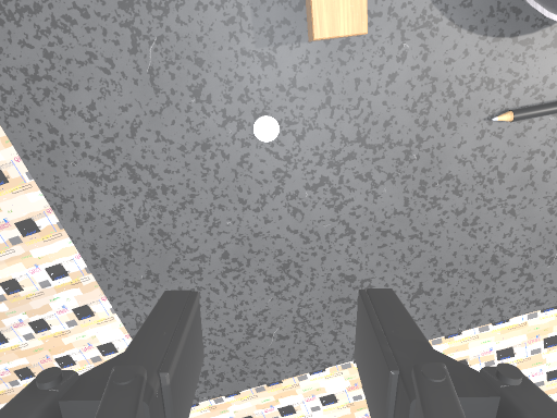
Query: Estimate the real-world distance between the cube at [336, 19] and the spot at [529, 73]. Measure in mm.
Result: 168 millimetres
Query: Estimate the real-world distance between the pen at [529, 112] and the coin at [265, 128]. Measure in mm.
Result: 210 millimetres
Query: Estimate the real-world distance between the spot at [372, 158] and the spot at [252, 284]. Measure in mm.
Result: 163 millimetres
Query: Estimate the real-world distance between the spot at [240, 91] and the spot at [249, 262]. Measure in mm.
Result: 155 millimetres
Query: Estimate the real-world distance between the spot at [198, 111] and the spot at [155, 63]. Measure in mm.
Result: 47 millimetres
